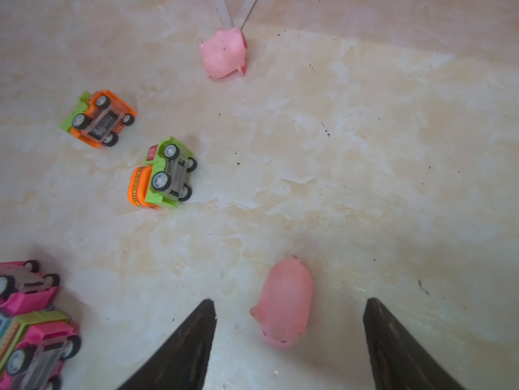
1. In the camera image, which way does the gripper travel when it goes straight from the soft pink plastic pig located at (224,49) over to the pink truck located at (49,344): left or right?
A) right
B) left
B
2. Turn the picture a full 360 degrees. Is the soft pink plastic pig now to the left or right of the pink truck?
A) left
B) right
B
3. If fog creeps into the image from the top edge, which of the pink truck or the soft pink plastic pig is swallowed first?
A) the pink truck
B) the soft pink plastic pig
B
